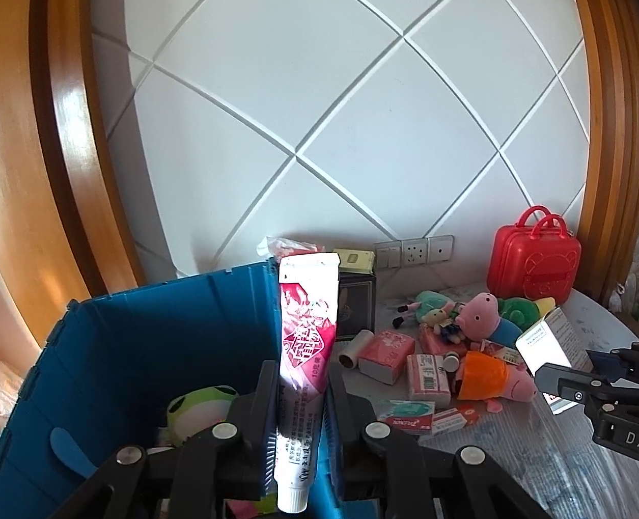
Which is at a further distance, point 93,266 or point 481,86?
point 481,86

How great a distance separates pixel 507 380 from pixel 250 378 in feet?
1.776

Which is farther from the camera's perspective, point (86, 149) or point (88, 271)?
point (88, 271)

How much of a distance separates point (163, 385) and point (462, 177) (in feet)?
3.032

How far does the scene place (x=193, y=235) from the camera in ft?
2.499

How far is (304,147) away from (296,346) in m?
0.689

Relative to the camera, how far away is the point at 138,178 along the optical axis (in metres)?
0.667

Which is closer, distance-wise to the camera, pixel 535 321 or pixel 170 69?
pixel 170 69

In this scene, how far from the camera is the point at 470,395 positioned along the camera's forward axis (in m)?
0.538

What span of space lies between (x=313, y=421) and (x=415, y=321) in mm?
763

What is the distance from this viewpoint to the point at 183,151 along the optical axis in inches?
26.25

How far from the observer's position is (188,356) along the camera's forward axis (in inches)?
21.71

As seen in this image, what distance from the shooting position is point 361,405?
0.085m

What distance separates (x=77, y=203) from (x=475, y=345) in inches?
37.86

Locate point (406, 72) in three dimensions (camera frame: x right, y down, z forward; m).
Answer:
(0.223, -0.474, 0.666)

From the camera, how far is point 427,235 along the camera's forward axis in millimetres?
873

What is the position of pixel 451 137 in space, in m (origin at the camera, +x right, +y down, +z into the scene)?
(0.361, -0.338, 0.756)

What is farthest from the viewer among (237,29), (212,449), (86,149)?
(237,29)

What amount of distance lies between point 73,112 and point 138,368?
1.908 feet

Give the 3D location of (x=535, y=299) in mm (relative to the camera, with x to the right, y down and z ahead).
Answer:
(639, 97, 757)

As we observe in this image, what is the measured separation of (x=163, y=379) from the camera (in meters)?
0.555

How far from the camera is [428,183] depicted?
806 mm

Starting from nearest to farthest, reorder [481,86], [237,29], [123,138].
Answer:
[237,29] → [123,138] → [481,86]
